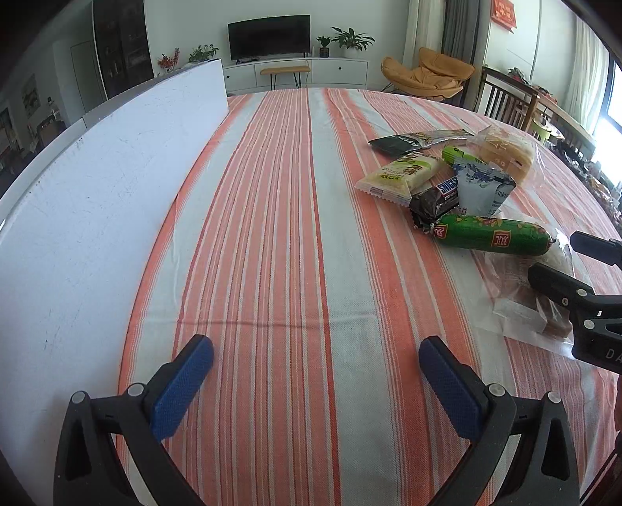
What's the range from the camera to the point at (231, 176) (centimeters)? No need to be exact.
It's 20 cm away.
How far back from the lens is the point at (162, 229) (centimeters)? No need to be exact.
The depth is 16 cm.
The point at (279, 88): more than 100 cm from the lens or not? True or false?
True
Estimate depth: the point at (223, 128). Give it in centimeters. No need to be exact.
About 29 cm.
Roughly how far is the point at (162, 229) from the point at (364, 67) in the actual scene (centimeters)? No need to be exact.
Looks like 276 cm.
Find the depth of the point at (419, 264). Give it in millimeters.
It's roughly 141 mm from the lens.
